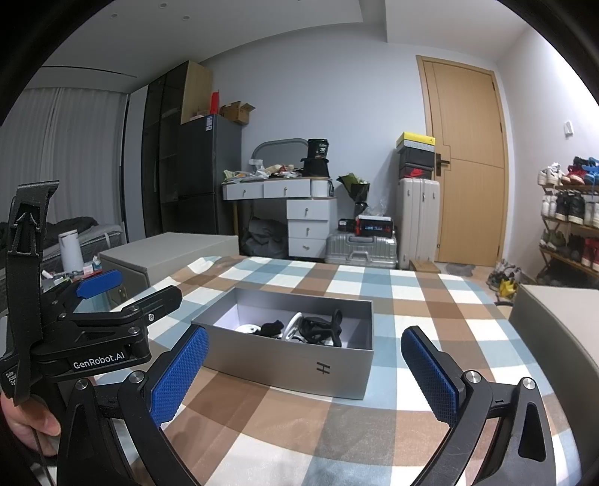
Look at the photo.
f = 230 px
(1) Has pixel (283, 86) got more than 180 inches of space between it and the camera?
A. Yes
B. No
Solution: B. No
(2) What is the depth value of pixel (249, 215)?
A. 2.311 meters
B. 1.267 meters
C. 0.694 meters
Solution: A. 2.311 meters
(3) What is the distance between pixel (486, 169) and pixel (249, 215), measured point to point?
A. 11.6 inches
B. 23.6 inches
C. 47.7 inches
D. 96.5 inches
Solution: D. 96.5 inches
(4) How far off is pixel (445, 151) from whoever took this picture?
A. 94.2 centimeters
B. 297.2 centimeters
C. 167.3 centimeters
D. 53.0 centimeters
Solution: C. 167.3 centimeters
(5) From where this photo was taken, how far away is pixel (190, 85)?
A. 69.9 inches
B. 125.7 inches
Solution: A. 69.9 inches
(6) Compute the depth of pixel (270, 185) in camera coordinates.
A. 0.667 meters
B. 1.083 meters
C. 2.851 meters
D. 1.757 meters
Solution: D. 1.757 meters
